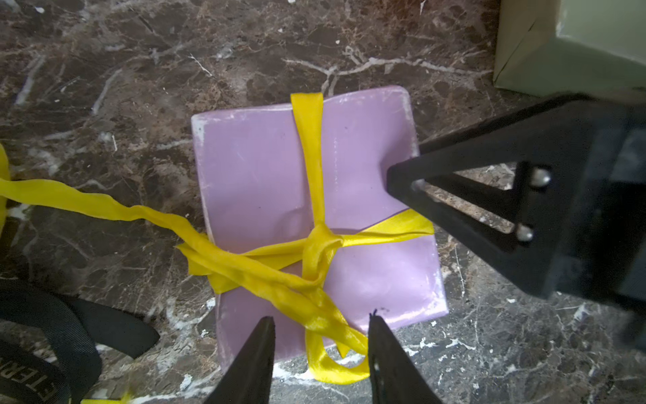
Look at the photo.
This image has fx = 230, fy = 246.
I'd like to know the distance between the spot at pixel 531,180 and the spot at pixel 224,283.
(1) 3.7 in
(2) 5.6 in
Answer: (2) 5.6 in
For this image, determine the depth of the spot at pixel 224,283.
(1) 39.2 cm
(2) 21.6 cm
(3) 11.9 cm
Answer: (3) 11.9 cm
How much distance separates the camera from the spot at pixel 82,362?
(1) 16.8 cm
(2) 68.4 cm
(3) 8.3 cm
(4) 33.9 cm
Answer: (1) 16.8 cm
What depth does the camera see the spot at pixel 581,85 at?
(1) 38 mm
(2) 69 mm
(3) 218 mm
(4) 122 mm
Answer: (3) 218 mm
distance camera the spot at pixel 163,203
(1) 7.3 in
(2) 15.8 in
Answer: (1) 7.3 in
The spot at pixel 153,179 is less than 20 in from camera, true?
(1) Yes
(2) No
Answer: (1) Yes
